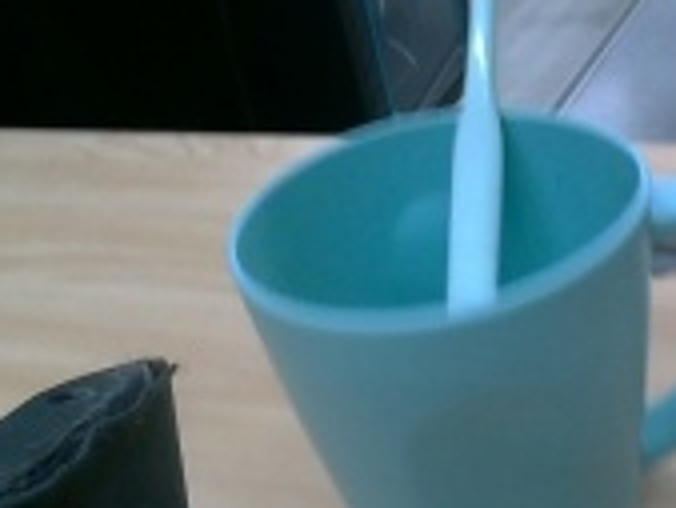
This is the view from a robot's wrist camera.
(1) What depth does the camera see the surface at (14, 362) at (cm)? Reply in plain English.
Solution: In this image, the depth of the surface at (14, 362) is roughly 36.6 cm.
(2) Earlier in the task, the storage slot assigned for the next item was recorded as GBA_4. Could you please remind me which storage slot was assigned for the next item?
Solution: Slot GBA_4
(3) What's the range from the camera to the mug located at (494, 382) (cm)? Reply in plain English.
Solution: Relative to the camera, the mug located at (494, 382) sits at a depth of 15.3 cm.
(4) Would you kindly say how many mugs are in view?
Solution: There is one mug in view.
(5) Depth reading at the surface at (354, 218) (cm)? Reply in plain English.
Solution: The surface at (354, 218) sits 22.0 cm from the camera.
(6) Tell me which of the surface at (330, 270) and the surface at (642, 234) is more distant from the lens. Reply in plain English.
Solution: Looking at the surface at (330, 270) and the surface at (642, 234), the one further back is the surface at (330, 270).
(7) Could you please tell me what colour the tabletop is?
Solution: The tabletop is light brown.
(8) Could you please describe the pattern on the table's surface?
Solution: The table's surface has a wood-grain pattern.
